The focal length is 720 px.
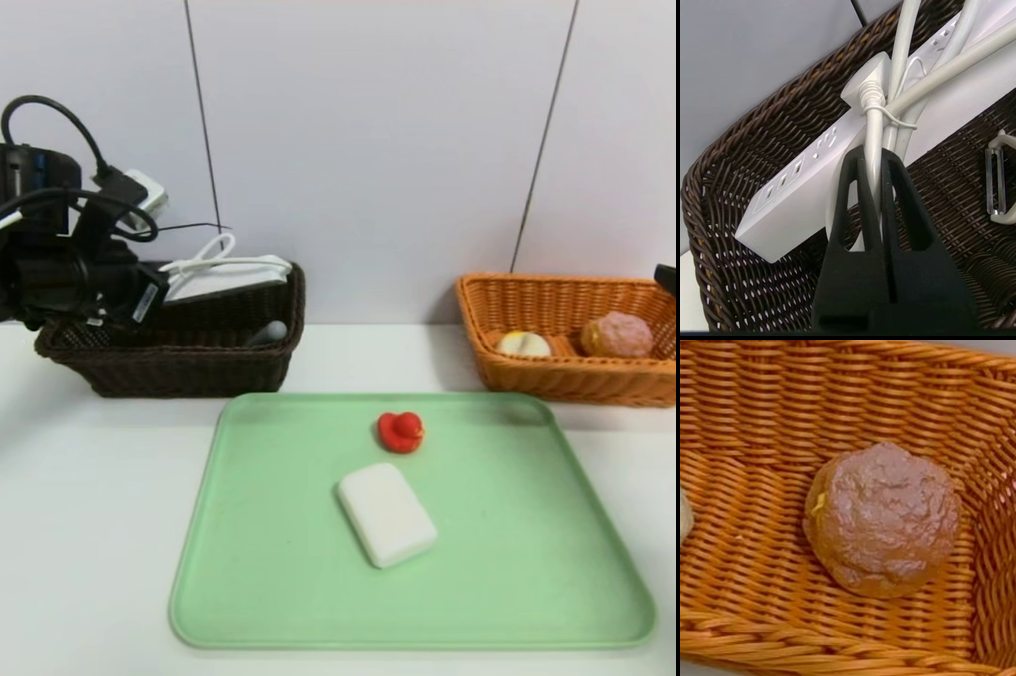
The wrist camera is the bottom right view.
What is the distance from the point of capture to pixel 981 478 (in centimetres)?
40.9

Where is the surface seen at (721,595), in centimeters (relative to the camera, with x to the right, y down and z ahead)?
(-6.4, 4.4, 35.4)

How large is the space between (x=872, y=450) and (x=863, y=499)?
30 mm

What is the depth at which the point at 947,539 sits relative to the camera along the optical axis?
349 mm

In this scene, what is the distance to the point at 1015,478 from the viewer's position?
390mm

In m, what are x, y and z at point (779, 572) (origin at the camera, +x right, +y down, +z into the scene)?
(-0.037, 0.033, 0.371)

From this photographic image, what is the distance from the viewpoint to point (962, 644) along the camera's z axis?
1.191 feet

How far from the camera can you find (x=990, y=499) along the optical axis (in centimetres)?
40.3

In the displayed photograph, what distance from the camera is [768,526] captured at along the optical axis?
15.31 inches

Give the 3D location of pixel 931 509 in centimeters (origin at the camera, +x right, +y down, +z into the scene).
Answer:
(3.6, 0.1, 34.0)

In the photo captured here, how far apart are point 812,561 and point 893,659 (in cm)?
12.3

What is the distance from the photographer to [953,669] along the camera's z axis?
26.9 centimetres

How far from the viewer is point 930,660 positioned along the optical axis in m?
0.268

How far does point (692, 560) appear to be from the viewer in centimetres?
36.3
